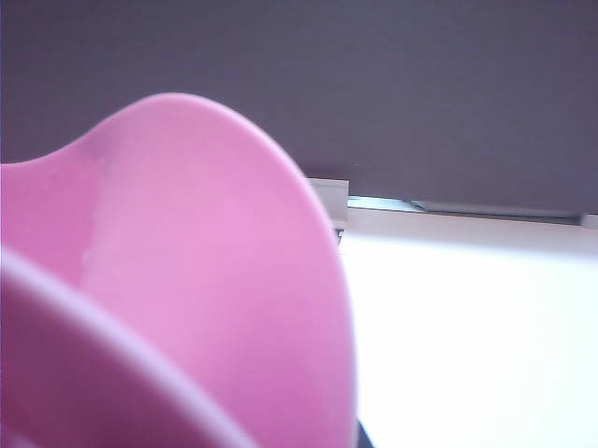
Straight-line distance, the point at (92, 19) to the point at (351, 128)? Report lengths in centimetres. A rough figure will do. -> My estimate is 37cm.
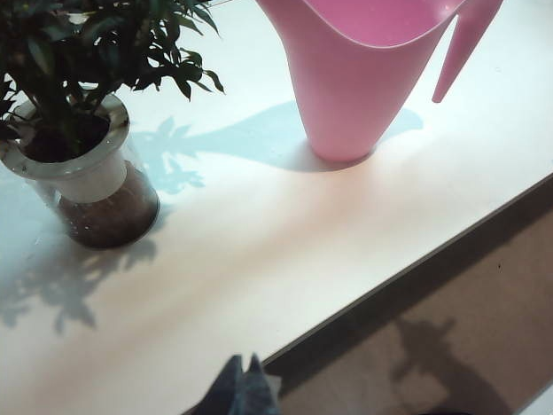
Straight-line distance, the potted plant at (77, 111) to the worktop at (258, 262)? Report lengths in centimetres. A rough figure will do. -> My estimate is 23cm.
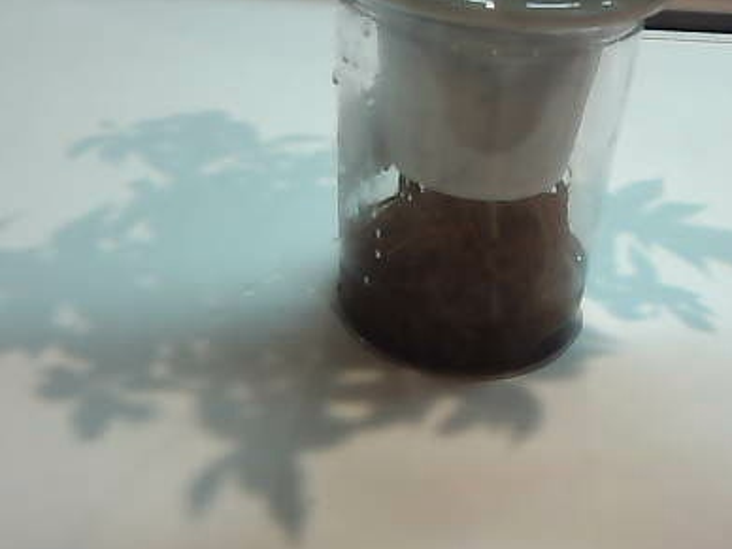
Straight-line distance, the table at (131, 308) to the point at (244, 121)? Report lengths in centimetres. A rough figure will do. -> My estimate is 17cm.
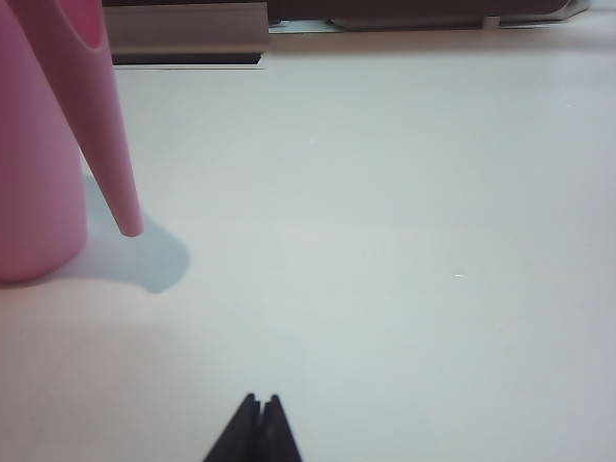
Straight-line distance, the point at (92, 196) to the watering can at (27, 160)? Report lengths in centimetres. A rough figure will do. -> My estimate is 14cm.
